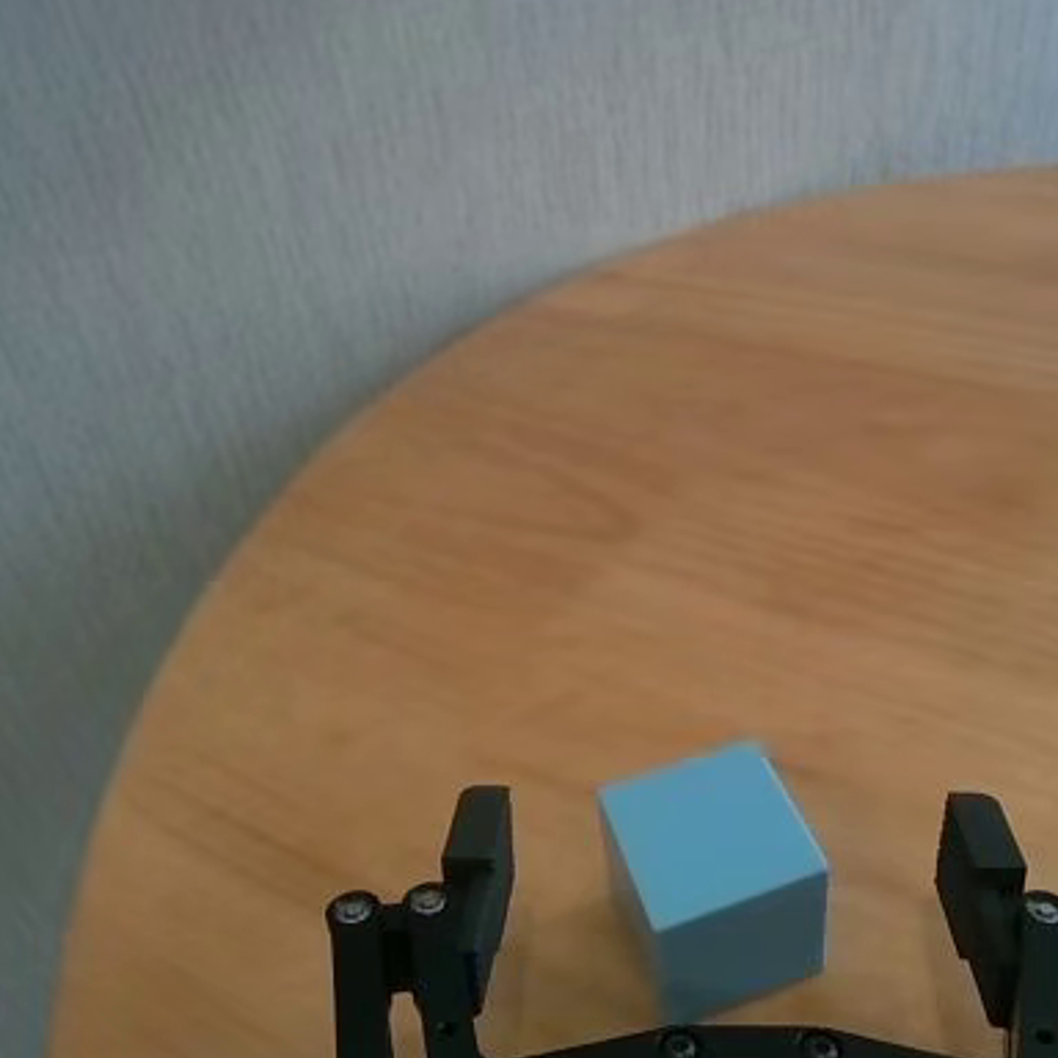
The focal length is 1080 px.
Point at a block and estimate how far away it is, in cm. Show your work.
Pixel: (717, 866)
Edges: (678, 764), (764, 994)
Size in pixels = sqrt((764 - 678)^2 + (994 - 764)^2) = 246 px
Actual size ≈ 4.1 cm
Depth = focal length * actual size / size in pixels = 1080 * 4.1 / 246 = 18.0 cm
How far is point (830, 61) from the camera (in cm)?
44.7
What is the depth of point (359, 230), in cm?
37.0
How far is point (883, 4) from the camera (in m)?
0.447
